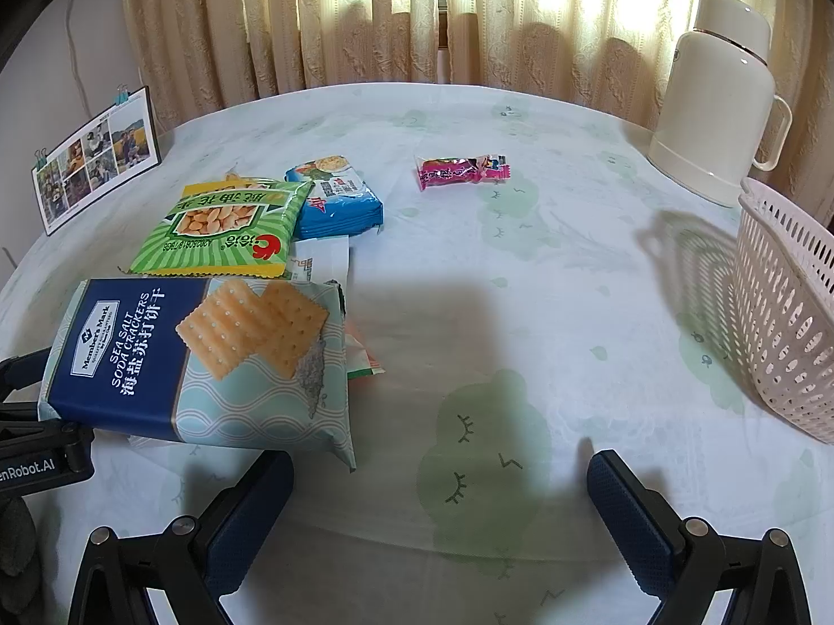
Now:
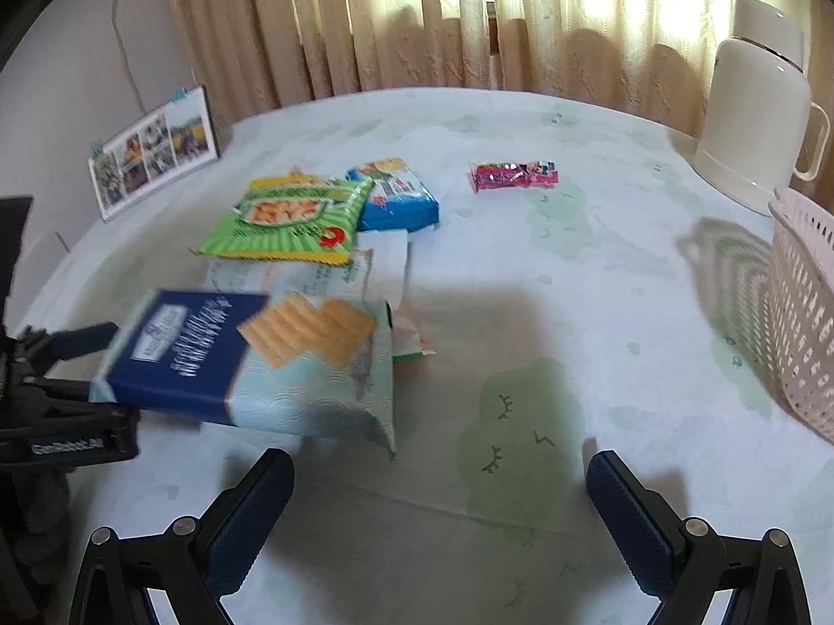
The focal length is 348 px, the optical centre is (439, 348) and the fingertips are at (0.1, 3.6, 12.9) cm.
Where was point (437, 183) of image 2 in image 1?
[381, 182]
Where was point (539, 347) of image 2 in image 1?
[499, 358]
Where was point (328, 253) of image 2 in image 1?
[262, 265]
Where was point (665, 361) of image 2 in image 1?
[633, 364]
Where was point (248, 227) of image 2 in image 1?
[179, 240]
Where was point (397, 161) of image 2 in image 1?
[339, 159]
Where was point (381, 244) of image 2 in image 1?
[320, 252]
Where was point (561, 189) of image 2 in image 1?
[512, 184]
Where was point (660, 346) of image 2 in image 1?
[627, 348]
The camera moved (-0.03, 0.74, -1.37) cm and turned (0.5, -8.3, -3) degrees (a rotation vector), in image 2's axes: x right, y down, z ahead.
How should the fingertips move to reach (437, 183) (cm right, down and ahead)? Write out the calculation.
Same point in image 1: (381, 182)
Lens distortion: small
With the camera's turn undone = (381, 182) rotated by (-0.5, 8.3, 3) degrees = (441, 186)
Parallax in x = 441 - 437 = 4 px, too small to triangulate
Estimated depth ≈ 24.7 cm
Right of the camera ≈ -0.1 cm
Down from the camera ≈ -12.7 cm
Offset = (right, down, depth) - fingertips = (-0.1, -12.7, 24.7) - (0.1, 3.6, 12.9) = (-0.2, -16.3, 11.8) cm
Between the fingers? no
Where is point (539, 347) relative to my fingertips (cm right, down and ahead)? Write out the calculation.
Same point in image 1: (499, 358)
Lens distortion: small
With the camera's turn undone = (499, 358) rotated by (-0.5, 8.3, 3) degrees = (552, 366)
Parallax in y = 366 - 347 = 19 px
Pixels from centre = 366 - 348 = 18 px
Depth = (focal length × move down - pixels from centre × move ahead) / parallax = (348 × 0.74 - 18 × (-1.37)) / 19 = (257.52 - (-24.66)) / 19 = 282.18 / 19 = 14.9 cm
Right of the camera = (x - centre x) × depth / focal length = (539 - 439) × 14.9 / 348 = 4.3 cm
Down from the camera = (y - centre y) × depth / focal length = (347 - 348) × 14.9 / 348 = 0.0 cm
Offset = (right, down, depth) - fingertips = (4.3, 0.0, 14.9) - (0.1, 3.6, 12.9) = (4.2, -3.6, 2.0) cm
Between the fingers? no
